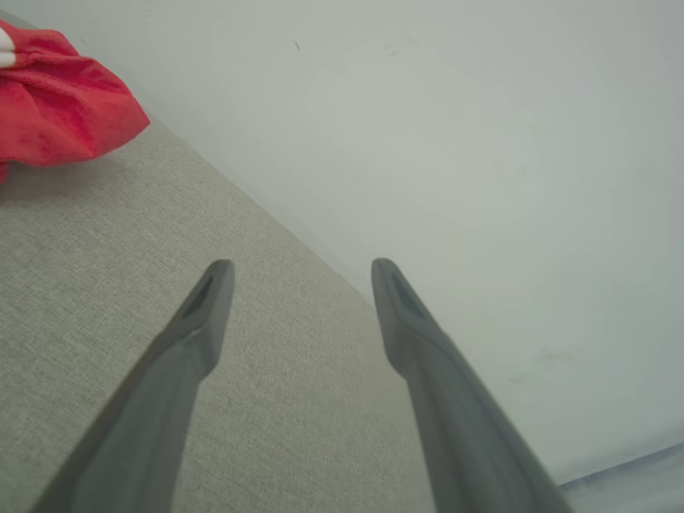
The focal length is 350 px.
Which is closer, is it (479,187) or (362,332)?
(362,332)

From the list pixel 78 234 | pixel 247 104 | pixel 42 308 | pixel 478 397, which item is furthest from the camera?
pixel 247 104

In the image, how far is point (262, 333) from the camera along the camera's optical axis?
293mm

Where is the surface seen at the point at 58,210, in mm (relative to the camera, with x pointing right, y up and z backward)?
(-194, 31, -218)

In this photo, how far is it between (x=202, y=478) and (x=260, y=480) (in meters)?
0.040

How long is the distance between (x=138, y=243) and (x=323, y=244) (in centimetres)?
45.0

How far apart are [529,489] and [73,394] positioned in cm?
20.6

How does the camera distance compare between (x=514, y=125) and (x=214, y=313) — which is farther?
(x=514, y=125)

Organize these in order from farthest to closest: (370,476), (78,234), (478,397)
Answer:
(370,476) > (78,234) > (478,397)

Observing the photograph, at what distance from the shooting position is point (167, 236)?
27.8cm

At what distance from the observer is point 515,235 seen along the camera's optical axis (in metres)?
0.668

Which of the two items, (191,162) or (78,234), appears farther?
(191,162)

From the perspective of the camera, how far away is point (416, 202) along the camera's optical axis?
0.639m

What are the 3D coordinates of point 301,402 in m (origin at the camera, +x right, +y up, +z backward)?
(-0.033, -0.117, -0.280)

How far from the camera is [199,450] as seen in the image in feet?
0.652

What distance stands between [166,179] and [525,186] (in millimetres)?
573

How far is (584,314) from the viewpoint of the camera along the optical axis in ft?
2.482

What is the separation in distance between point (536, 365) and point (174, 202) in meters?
0.854

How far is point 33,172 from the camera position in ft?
0.721

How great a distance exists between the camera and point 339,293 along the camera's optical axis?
17.30 inches

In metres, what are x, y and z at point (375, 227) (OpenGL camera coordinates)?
(0.063, 0.055, -0.666)

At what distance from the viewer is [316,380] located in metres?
0.308

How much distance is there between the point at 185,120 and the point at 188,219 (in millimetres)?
354
